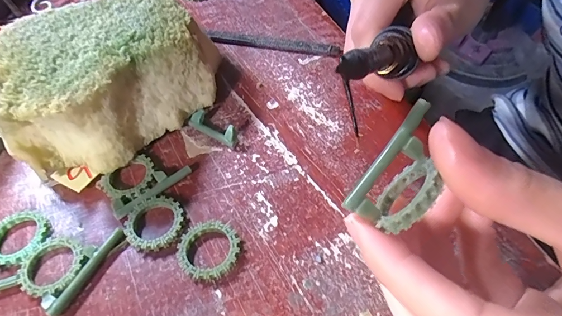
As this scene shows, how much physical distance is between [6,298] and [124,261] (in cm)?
4.9

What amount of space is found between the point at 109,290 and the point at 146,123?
8.0 cm

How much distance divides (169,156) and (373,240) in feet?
0.41

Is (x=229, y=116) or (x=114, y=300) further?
(x=229, y=116)

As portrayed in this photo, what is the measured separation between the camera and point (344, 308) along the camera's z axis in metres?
0.14

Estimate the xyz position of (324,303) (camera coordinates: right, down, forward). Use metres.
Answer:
(0.017, 0.057, 0.138)

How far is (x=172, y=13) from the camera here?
7.59 inches

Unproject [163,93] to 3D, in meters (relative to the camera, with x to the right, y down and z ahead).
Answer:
(-0.061, -0.033, 0.182)

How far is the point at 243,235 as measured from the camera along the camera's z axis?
0.518 ft

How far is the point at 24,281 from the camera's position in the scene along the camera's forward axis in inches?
5.75

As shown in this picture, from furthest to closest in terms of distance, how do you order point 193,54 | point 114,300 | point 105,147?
point 193,54, point 105,147, point 114,300

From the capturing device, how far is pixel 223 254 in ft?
0.50

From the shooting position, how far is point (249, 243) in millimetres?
155

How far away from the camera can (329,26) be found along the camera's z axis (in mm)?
250

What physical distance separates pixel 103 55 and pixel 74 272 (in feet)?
0.33

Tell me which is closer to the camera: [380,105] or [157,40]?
[157,40]

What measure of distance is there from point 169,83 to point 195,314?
11.2 centimetres

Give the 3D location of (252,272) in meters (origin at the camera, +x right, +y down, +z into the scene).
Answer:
(-0.012, 0.048, 0.147)

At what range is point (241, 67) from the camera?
0.745 ft

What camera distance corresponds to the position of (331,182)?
171mm

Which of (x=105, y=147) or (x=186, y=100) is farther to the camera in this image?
(x=186, y=100)

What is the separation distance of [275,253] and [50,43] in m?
0.15

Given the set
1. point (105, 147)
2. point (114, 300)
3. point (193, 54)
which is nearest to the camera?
point (114, 300)
